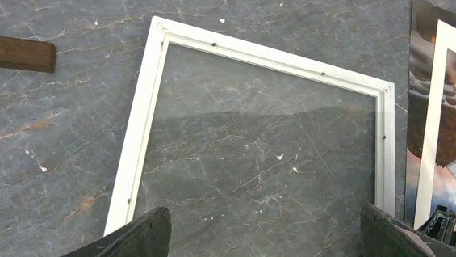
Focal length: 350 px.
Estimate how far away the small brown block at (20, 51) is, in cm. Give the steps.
True span: about 3.2 cm
Endpoints: (19, 68), (22, 39)
Span in pixels = sqrt((22 - 19)^2 + (68 - 39)^2) = 29 px
Distance from the camera = focal length * true span / span in pixels = 350 * 3.2 / 29 = 38.6 cm
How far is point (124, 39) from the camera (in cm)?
42.4
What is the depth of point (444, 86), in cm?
57.3
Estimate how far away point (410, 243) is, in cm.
9.9
